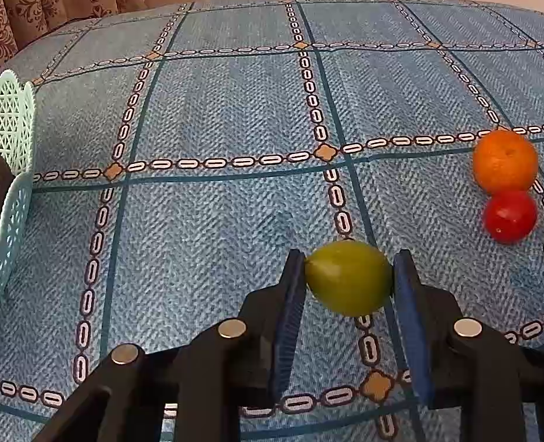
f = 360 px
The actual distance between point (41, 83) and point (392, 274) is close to 333 millimeters.
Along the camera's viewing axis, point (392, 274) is 121 millimeters out.
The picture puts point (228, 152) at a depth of 206 millimeters.
